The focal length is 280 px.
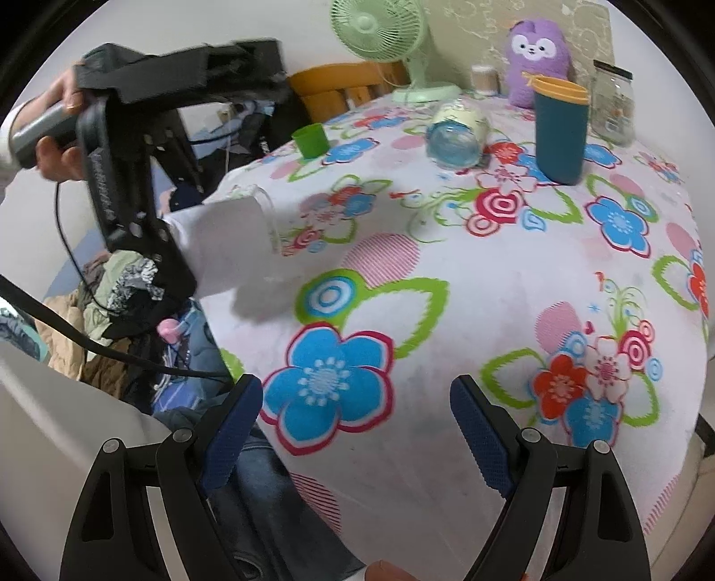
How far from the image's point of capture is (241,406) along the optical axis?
0.090 meters

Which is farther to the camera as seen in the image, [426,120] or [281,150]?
[281,150]

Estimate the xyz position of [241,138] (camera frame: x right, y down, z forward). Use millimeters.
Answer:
(-509, -739, 980)

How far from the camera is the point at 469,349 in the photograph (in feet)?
0.485

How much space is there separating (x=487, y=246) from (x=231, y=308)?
0.720 feet

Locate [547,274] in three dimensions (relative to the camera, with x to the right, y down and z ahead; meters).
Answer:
(0.133, -0.022, 0.157)

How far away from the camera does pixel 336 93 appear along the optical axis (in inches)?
30.28

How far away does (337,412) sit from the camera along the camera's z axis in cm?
14.9

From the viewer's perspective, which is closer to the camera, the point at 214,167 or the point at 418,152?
the point at 418,152

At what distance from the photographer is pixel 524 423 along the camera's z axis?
0.113 meters

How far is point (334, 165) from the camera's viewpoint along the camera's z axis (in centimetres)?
34.9

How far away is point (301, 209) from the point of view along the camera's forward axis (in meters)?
0.295

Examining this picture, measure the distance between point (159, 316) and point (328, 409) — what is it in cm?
84.1

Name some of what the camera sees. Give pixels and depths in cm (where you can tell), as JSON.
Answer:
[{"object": "orange lid", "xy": [561, 91]}, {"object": "small green cup", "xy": [312, 141], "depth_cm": 37.0}, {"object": "green fan", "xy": [380, 39]}, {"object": "purple plush toy", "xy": [539, 57]}, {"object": "clear jar", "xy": [611, 107]}]

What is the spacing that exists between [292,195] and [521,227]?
26.8 centimetres

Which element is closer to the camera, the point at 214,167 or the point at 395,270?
the point at 395,270

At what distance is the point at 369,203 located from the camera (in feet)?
0.858

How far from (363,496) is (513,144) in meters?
0.397
